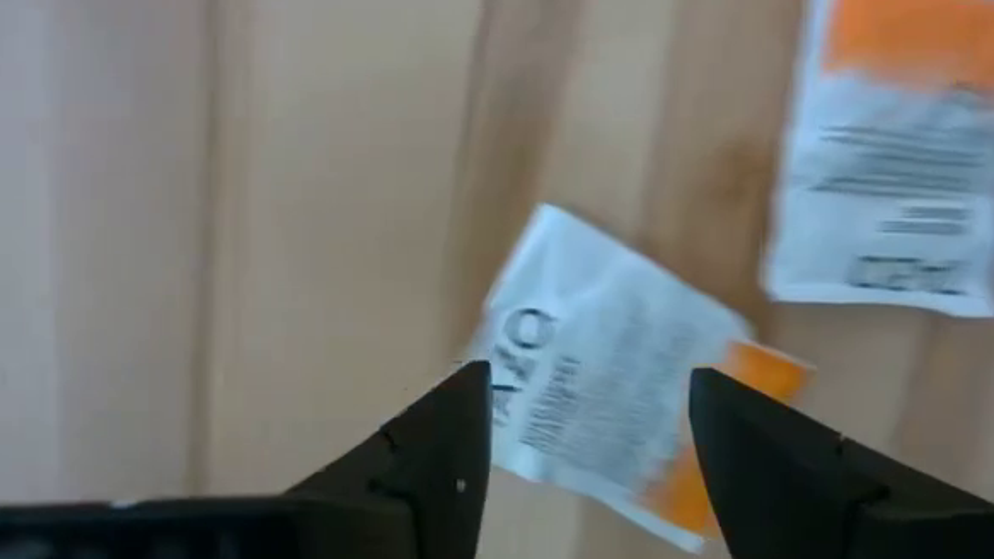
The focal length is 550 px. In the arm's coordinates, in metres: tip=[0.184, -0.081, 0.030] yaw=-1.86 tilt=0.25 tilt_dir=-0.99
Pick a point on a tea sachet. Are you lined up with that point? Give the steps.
Tea sachet: at (614, 391)
Going straight down, the gripper lands at: (569, 350)
Offset right in the picture ≈ 0.012 m
Offset up in the picture ≈ -0.012 m
Picture right, in the arm's axes = (cos(yaw), sin(yaw)) = (cos(-1.86), sin(-1.86)) = (-0.285, -0.958)
Picture up, in the arm's axes = (-sin(yaw), cos(yaw)) = (0.958, -0.285)
Move = offset right × picture right + offset up × picture up = 0.012 × (-0.285, -0.958) + (-0.012) × (0.958, -0.285) = (-0.015, -0.008) m
Goal = tip + move = (0.184, -0.081) + (-0.015, -0.008) = (0.169, -0.089) m
Length of the move = √((-0.015)² + (-0.008)²) = 0.017 m
Lined up (within 0.02 m)? 0.017 < 0.02, so yes
